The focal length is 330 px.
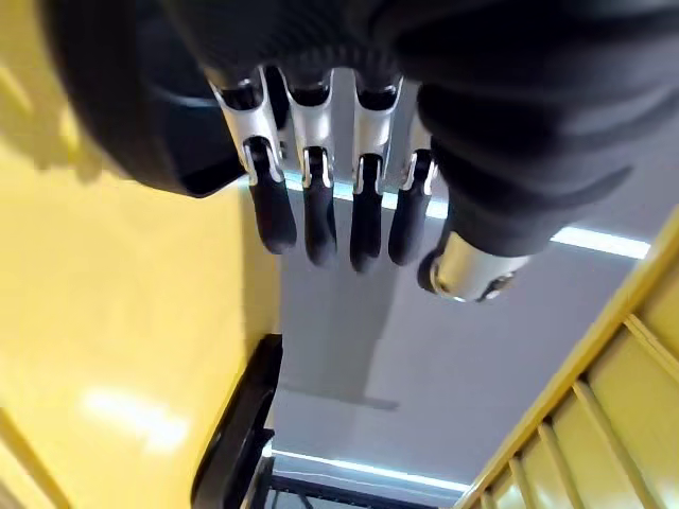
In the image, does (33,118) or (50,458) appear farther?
(50,458)

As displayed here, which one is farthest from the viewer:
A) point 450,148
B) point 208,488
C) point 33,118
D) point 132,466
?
point 208,488

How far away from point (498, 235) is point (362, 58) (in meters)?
0.045

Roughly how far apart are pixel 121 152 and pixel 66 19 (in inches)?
2.12

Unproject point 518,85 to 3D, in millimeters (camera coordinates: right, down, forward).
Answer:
(24, -26, 46)

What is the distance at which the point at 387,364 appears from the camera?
3.554ft

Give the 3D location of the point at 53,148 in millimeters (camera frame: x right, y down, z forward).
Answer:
(-117, -50, 132)

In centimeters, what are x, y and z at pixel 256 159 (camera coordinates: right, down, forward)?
(-3.3, -4.1, 12.0)

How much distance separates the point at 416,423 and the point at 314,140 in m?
1.271

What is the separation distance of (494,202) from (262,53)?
5.8 centimetres

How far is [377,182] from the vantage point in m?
0.140

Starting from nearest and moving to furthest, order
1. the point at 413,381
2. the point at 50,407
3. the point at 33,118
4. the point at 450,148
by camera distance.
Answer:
the point at 450,148
the point at 33,118
the point at 50,407
the point at 413,381

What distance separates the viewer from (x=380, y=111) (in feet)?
0.419

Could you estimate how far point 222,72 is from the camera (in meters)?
0.083

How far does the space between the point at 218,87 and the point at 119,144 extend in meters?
0.097

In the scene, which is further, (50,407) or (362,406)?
(362,406)

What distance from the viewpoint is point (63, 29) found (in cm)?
12.6

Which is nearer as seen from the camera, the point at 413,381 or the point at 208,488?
the point at 208,488

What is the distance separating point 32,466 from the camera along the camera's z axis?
159 millimetres

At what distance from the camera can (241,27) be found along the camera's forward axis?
0.067 meters

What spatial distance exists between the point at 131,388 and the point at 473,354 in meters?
0.970

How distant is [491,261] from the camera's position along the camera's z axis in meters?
0.079

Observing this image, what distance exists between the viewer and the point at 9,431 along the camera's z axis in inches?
5.57
